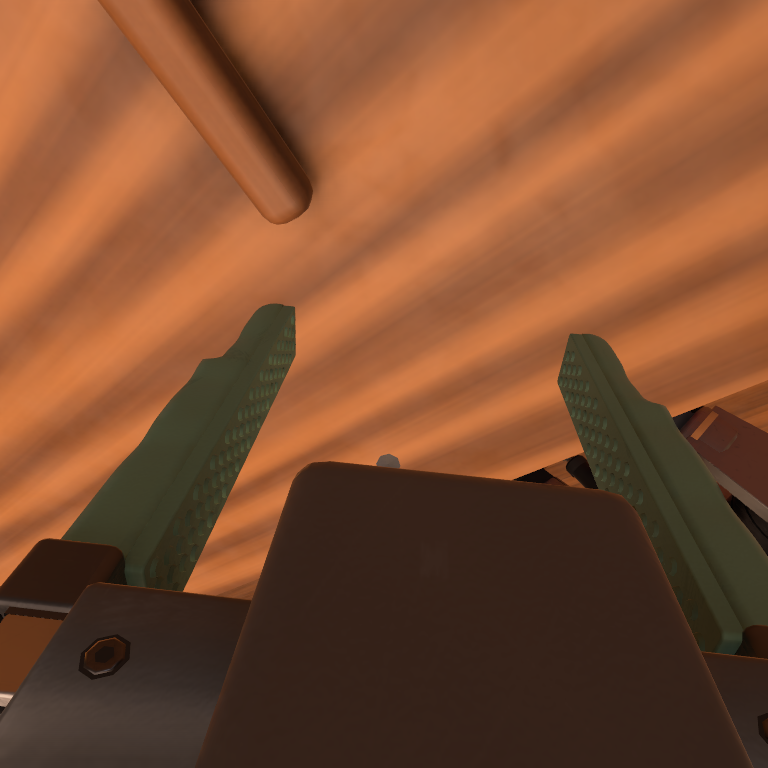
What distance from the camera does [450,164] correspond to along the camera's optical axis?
0.22 meters

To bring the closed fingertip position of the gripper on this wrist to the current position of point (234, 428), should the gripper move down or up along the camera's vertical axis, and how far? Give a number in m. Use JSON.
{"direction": "down", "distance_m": 0.021}

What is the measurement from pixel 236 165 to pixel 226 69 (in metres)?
0.03

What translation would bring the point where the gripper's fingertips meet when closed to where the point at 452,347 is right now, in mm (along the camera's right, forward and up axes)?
(22, 117, 7)

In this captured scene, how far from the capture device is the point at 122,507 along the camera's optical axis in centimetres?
8.7

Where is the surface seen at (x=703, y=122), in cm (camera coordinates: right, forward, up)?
(11.4, 19.9, 9.4)

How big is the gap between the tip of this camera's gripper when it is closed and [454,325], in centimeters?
11.0

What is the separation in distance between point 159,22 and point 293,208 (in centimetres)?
7.1

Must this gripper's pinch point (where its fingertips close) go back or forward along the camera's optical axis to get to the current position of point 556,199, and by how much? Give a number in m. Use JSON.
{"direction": "forward", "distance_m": 0.056}

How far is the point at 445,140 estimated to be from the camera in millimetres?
212

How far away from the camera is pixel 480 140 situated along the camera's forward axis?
8.29 inches

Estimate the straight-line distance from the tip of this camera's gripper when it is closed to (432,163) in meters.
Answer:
0.09

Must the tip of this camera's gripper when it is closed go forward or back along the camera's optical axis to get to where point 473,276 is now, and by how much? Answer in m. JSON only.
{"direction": "forward", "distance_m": 0.086}

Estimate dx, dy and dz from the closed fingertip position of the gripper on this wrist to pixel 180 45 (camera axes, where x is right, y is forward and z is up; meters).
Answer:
(-0.078, 0.010, 0.096)

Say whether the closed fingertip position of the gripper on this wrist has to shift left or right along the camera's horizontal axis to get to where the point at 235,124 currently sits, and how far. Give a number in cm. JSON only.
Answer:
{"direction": "left", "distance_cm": 6.5}

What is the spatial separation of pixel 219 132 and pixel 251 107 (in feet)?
0.05

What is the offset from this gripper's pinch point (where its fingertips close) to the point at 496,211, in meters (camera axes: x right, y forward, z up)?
(0.033, 0.062, 0.060)

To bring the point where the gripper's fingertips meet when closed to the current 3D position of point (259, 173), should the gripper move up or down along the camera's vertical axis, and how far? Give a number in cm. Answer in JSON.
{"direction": "up", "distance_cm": 6.6}

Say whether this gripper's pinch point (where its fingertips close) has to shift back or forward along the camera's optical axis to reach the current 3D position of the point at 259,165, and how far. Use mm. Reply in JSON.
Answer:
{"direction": "forward", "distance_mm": 35}

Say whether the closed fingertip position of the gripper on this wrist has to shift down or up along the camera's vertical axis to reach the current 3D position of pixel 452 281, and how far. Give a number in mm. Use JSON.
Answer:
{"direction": "up", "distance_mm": 35}
